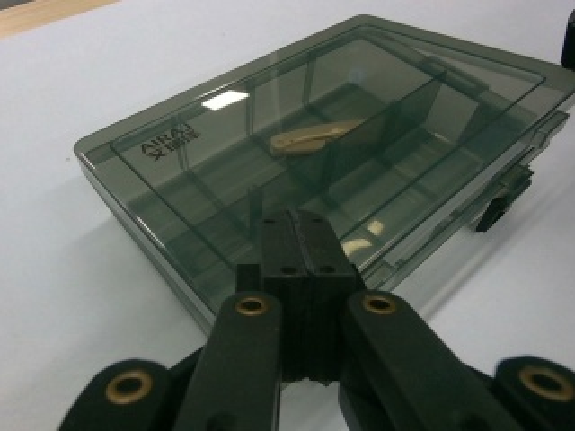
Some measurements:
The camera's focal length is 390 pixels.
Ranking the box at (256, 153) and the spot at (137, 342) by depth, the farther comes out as the box at (256, 153).
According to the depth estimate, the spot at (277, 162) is 23.5 cm from the camera.
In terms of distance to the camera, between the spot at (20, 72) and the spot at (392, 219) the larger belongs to the spot at (20, 72).
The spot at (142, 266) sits 18.9 cm from the camera.
